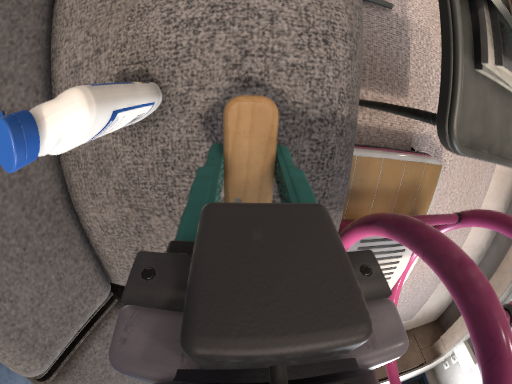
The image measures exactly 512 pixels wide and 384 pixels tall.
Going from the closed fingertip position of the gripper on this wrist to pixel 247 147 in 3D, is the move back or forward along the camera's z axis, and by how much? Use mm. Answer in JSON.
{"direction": "back", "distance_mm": 25}

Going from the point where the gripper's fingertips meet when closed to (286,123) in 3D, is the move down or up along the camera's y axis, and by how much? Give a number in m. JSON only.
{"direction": "up", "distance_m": 0.062}

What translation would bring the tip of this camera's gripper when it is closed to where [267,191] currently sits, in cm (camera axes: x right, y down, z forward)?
(1.4, 2.9, -1.0)

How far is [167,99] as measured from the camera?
26.2 cm

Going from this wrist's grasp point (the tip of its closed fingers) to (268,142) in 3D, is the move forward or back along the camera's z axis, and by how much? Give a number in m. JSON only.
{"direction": "back", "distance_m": 0.027}

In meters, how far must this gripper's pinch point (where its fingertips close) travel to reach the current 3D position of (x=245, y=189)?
0.03

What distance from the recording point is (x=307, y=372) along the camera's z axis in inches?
1.19

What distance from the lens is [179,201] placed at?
333 millimetres

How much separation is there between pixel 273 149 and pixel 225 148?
0.105 ft

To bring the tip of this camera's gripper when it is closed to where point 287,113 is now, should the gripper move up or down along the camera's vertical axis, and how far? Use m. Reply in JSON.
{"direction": "up", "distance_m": 0.074}

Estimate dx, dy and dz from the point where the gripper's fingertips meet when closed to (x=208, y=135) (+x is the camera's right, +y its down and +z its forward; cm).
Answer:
(-6.0, -4.8, 12.0)

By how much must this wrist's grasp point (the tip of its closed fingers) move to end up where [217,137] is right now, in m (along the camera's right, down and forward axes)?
(-0.047, -0.045, 0.121)

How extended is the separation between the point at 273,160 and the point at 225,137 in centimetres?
3.6

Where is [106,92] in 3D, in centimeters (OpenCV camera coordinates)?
(-13.0, -8.7, 14.4)

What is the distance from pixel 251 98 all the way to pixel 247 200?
0.07m

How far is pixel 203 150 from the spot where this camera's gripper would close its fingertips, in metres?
0.15

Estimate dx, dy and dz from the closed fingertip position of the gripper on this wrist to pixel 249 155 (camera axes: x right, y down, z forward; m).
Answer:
(0.001, 0.005, -0.023)

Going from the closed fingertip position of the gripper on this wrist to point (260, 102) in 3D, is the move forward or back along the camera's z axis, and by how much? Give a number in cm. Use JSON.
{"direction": "back", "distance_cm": 3.9}

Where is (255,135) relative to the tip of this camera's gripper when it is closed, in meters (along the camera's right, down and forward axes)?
(0.005, -0.007, -0.029)

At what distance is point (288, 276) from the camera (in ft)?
0.12
